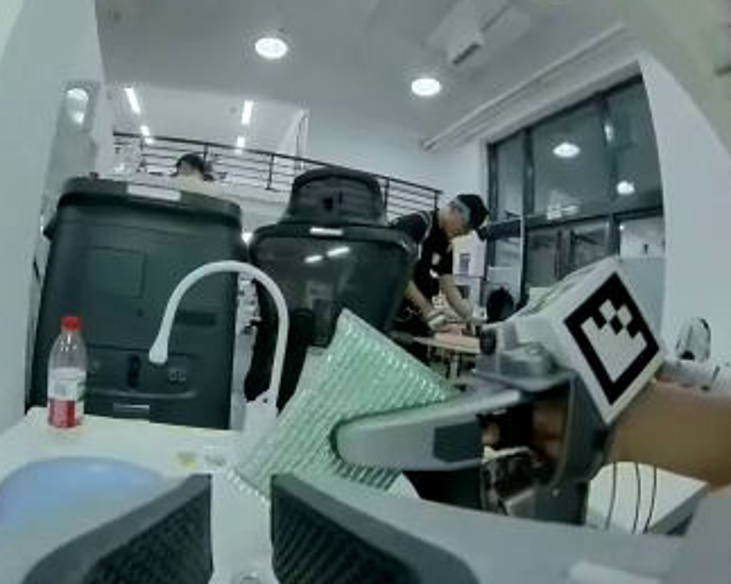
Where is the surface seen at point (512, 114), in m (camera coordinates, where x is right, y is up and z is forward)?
(2.683, 3.001, 5.805)

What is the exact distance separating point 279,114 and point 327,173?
5.95 m

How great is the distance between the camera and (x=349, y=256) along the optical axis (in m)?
1.06

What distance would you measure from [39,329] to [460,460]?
950mm

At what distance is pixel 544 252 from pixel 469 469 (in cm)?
633.4

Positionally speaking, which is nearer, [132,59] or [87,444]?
[87,444]

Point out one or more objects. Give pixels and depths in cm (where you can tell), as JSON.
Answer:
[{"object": "curved white tap", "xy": [279, 331]}, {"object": "red-capped bottle", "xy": [64, 372], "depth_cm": 39.3}, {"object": "scrubber", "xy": [342, 397], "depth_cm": 19.7}]

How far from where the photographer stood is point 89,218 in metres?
0.66

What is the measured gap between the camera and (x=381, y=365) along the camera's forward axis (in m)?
0.21

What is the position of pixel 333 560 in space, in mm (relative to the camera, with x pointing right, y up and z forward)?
(-3, -67, 73)

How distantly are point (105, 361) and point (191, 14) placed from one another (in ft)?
18.89

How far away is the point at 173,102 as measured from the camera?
512.6 cm

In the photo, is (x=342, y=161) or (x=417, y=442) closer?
(x=417, y=442)

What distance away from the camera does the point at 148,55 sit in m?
4.31

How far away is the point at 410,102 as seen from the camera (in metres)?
6.53

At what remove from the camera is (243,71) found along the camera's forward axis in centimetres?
521.5

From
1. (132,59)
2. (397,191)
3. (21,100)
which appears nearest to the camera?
(21,100)

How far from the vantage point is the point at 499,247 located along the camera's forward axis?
6686 mm
